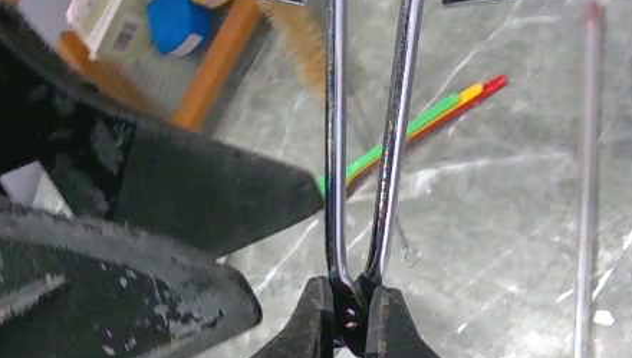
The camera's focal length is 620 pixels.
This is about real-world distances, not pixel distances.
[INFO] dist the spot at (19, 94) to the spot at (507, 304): 22.9cm.
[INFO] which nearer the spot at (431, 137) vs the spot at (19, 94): The spot at (19, 94).
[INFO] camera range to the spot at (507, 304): 30.3cm.
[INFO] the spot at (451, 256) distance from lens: 32.8cm.
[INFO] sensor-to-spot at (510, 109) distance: 31.3cm.
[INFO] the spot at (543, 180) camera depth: 29.7cm.
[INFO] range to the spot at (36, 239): 12.2cm.
